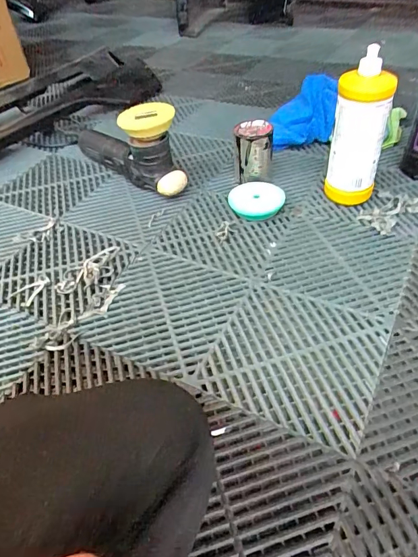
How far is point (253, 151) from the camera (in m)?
0.765
